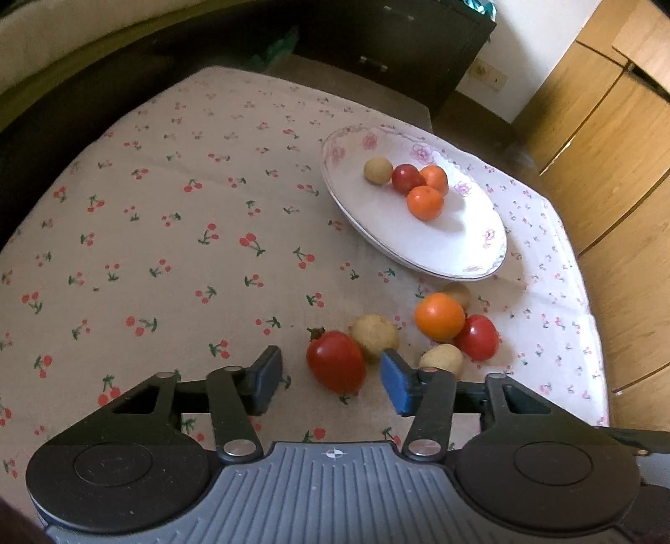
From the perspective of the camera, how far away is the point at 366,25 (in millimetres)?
710

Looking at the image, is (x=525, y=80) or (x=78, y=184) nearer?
(x=78, y=184)

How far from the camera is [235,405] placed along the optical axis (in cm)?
7.8

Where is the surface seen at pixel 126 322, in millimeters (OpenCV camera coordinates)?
(-117, 22, 147)

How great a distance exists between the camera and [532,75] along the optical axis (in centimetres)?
96.3

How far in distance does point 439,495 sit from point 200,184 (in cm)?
23.7

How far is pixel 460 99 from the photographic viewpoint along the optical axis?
3.804 feet

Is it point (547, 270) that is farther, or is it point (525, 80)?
point (525, 80)

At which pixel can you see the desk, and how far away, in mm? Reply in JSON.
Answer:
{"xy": [168, 251], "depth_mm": 179}

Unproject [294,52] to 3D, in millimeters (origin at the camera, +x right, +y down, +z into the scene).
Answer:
(-129, -745, 803)

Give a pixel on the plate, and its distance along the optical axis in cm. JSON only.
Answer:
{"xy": [419, 247], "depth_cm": 25.2}

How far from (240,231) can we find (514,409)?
191 millimetres

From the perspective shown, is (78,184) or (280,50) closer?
(78,184)

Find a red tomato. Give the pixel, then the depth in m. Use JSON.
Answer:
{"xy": [335, 362], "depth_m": 0.148}

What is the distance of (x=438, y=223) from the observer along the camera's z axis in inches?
11.01

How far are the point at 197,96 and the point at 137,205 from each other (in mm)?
181

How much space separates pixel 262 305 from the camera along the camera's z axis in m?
0.186

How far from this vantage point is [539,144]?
38.63 inches

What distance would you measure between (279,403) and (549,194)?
1163 millimetres

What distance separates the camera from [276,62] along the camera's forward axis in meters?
0.409
